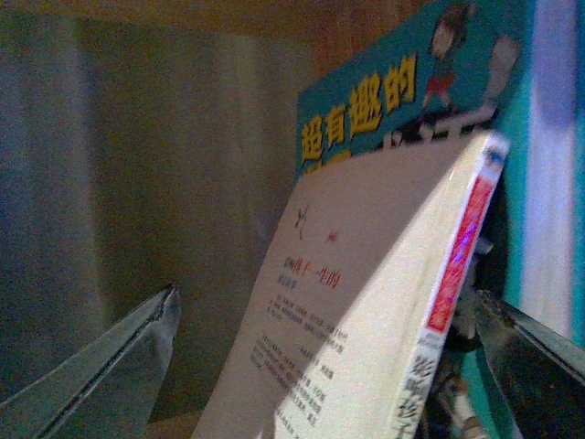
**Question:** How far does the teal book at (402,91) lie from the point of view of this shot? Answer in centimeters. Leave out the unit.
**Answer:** 16.0

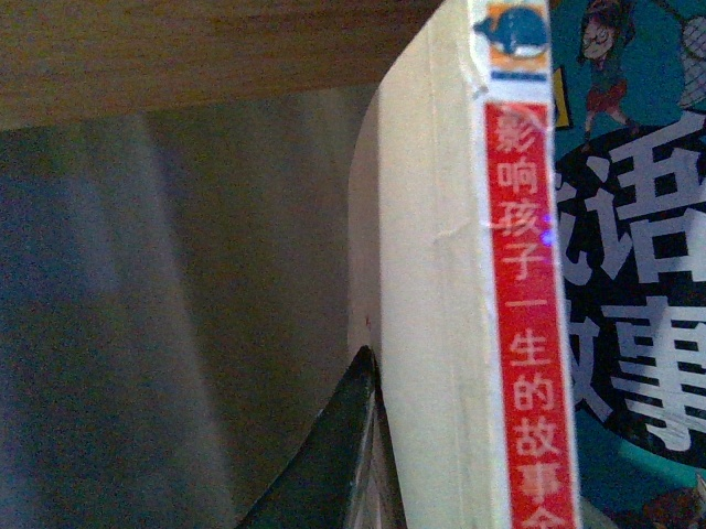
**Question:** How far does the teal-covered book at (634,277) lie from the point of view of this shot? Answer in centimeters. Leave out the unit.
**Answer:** 12.5

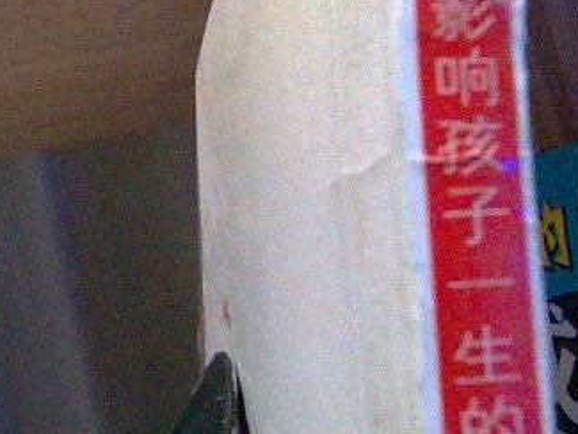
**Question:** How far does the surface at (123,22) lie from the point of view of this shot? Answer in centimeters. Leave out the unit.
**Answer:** 22.7

